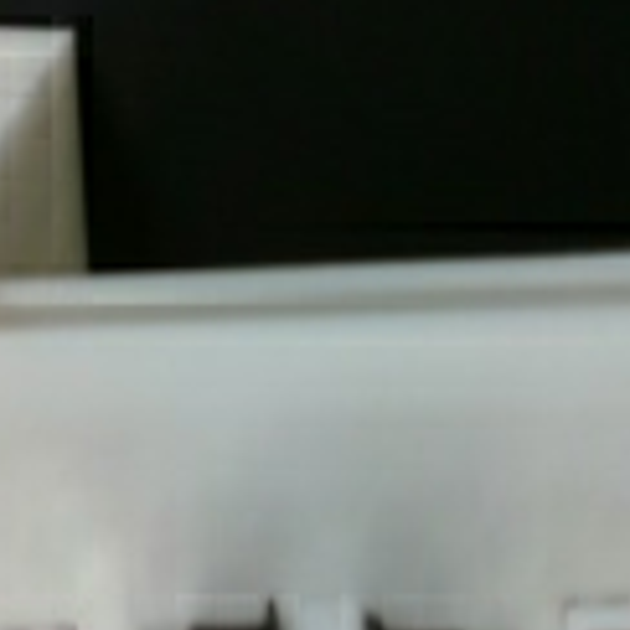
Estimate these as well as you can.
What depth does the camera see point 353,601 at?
0.113m
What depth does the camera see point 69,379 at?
0.101m
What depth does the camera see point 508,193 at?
0.131m
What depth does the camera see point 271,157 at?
0.129m
